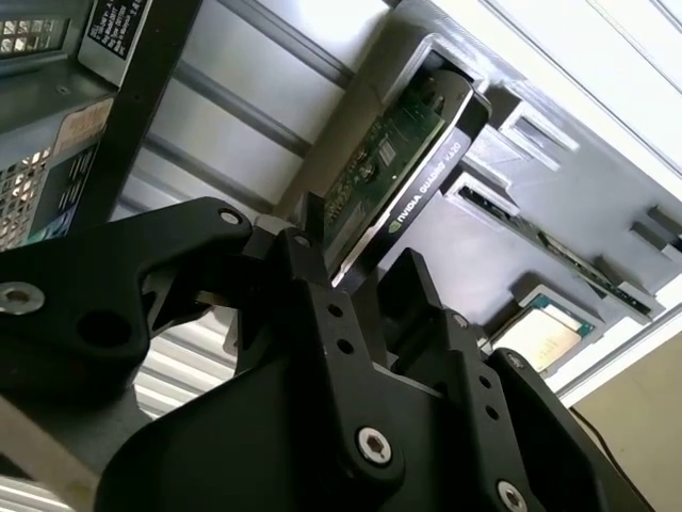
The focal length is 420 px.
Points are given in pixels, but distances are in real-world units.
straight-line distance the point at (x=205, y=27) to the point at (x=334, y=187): 89 millimetres
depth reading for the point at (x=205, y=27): 182 millimetres
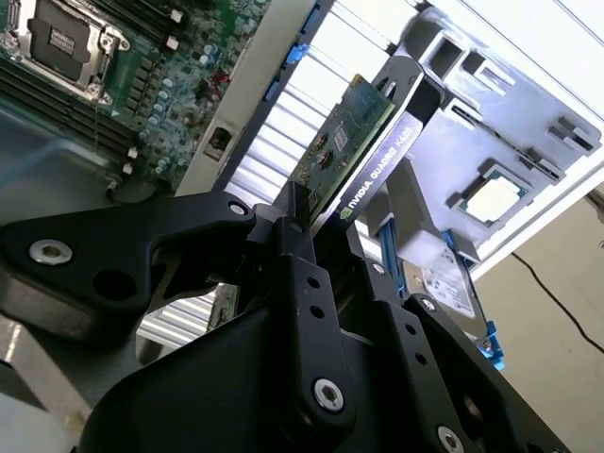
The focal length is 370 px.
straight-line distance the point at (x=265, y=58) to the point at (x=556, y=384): 2441 millimetres
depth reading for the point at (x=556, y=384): 1967 millimetres
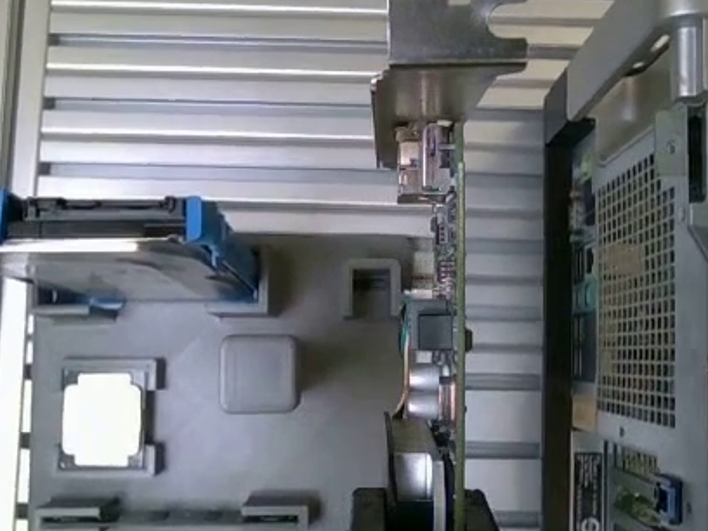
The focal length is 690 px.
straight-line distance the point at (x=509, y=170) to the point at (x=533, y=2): 106 millimetres
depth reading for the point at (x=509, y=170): 409 millimetres
